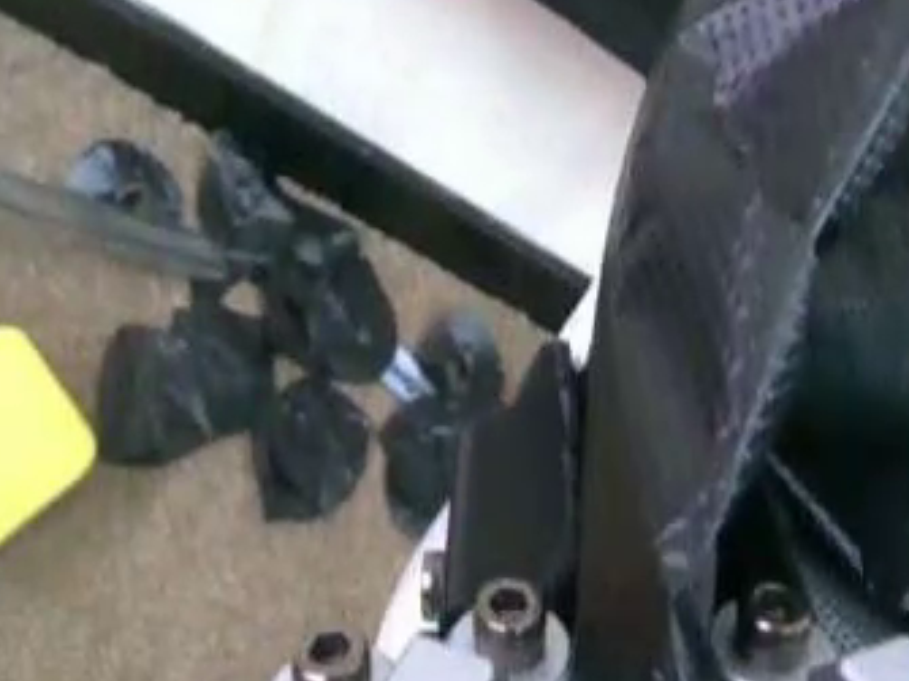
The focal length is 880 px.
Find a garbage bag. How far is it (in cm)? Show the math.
Pixel: (185, 386)
Endpoints: (99, 411), (264, 350)
Span in the image = √((264 - 99)² + (411 - 350)²) = 176 px
True span ≈ 9.7 cm
Depth = focal length · true span / span in the image = 880 · 9.7 / 176 = 48.5 cm
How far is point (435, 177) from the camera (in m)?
0.57
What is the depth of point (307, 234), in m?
0.56
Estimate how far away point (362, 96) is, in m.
0.53
